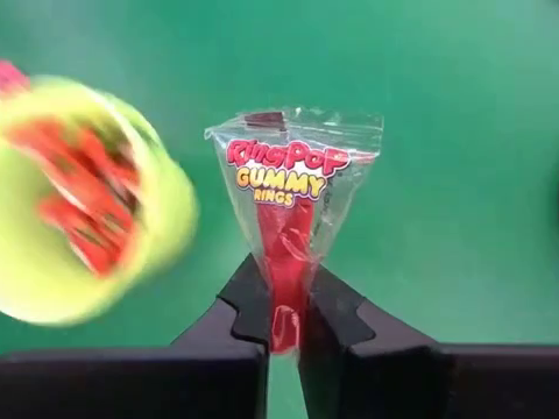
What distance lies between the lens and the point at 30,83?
357 millimetres

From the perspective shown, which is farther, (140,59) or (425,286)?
(140,59)

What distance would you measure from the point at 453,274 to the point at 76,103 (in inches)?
11.52

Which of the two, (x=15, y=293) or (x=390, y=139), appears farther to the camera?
(x=390, y=139)

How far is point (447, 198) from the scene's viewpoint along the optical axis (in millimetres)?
295

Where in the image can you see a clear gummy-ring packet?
(291, 192)

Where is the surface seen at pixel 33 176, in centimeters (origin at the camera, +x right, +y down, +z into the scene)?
(-19.1, -2.6, 27.8)

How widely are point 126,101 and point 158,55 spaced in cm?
5.2

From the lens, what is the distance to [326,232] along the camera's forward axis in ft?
0.29

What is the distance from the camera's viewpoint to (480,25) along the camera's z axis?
296 mm

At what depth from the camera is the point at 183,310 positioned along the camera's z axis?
1.059 ft

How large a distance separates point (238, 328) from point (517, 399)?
3.9cm

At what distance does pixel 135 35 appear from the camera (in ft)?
1.12

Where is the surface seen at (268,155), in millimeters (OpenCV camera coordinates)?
(-3, -12, 87)

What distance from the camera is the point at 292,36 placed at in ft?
1.05

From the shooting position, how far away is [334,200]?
86 millimetres

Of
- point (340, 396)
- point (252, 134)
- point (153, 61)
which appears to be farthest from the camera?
point (153, 61)

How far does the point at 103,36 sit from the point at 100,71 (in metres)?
0.03
